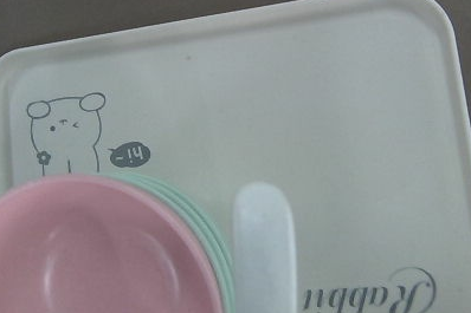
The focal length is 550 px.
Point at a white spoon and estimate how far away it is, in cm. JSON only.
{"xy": [262, 216], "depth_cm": 14.8}
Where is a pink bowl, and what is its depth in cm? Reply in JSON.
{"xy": [78, 269], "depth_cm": 29.6}
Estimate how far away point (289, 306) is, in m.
0.145
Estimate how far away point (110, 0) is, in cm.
37.3
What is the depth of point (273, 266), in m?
0.145
